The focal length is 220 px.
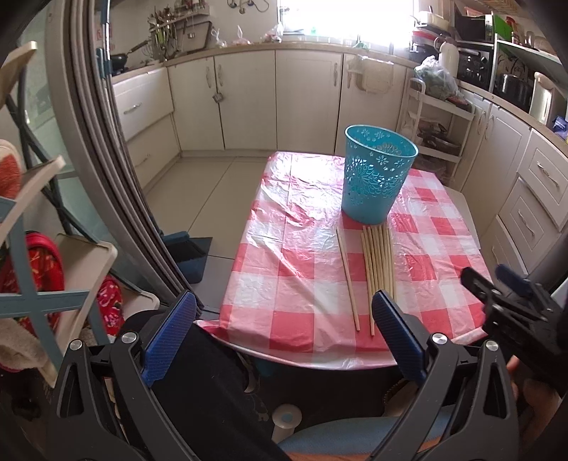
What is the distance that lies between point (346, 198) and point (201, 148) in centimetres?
134.0

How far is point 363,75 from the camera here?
32.58 inches

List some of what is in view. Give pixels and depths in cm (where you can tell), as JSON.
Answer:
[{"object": "red-and-white checked tablecloth", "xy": [284, 276], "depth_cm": 31.9}, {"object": "upright blue perforated basket", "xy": [376, 177], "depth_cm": 31.6}, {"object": "shelf rack", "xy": [25, 266]}, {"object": "white trolley", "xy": [433, 124], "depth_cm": 94.4}]

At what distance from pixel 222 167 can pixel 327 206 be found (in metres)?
1.109

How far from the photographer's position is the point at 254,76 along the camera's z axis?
101.6 cm

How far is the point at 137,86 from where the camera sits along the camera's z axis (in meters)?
0.785

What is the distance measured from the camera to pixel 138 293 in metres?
0.381

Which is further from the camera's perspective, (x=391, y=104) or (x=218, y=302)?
(x=391, y=104)

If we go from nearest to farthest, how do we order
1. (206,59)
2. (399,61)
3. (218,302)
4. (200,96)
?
(218,302) → (399,61) → (206,59) → (200,96)

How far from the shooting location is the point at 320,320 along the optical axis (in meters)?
0.267

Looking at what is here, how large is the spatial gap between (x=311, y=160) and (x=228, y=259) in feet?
1.726

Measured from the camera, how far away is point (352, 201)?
1.262ft

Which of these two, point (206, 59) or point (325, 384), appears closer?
point (325, 384)

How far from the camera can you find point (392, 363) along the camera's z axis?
218 mm

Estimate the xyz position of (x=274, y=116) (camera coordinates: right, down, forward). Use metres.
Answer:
(-0.049, -0.690, 1.195)

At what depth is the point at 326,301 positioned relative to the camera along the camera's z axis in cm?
28.9

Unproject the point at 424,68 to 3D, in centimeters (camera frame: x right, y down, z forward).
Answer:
(69.1, -78.5, 66.5)

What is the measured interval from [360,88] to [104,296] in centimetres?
135.5
